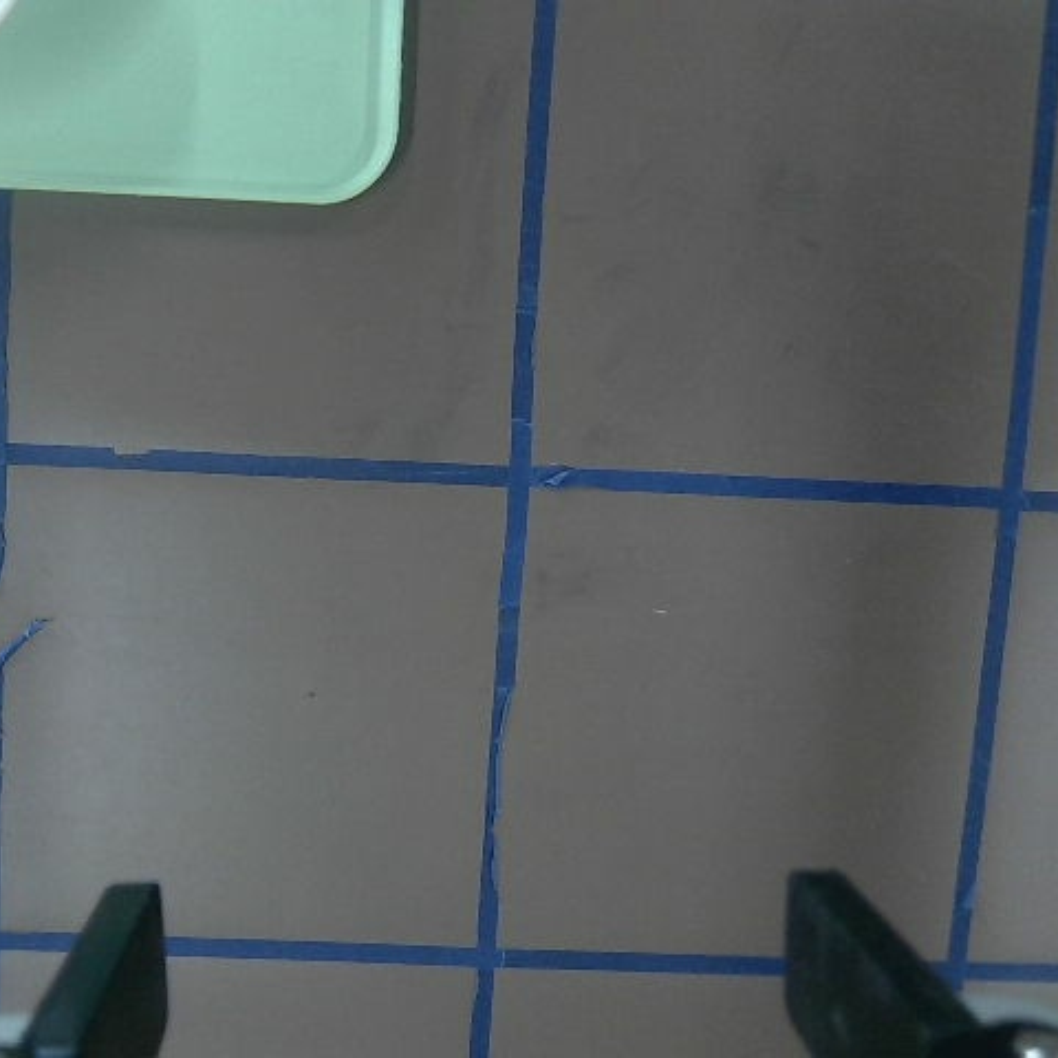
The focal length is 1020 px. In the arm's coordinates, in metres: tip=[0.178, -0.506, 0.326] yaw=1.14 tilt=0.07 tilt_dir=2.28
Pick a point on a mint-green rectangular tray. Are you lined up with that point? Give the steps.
Mint-green rectangular tray: at (263, 100)
Where the gripper would land: (403, 629)
Offset right in the picture ≈ -0.056 m
Offset up in the picture ≈ 0.242 m
Picture right, in the arm's axes = (cos(yaw), sin(yaw)) = (cos(1.14), sin(1.14)) = (0.418, 0.909)
Picture up, in the arm's axes = (-sin(yaw), cos(yaw)) = (-0.909, 0.418)
Move = offset right * picture right + offset up * picture up = -0.056 * (0.418, 0.909) + 0.242 * (-0.909, 0.418) = (-0.243, 0.050) m
Goal = tip + move = (0.178, -0.506) + (-0.243, 0.050) = (-0.065, -0.456) m
Distance to move = sqrt((-0.243)^2 + 0.050^2) = 0.248 m
Lined up (within 0.02 m)? 0.248 >= 0.02, so no
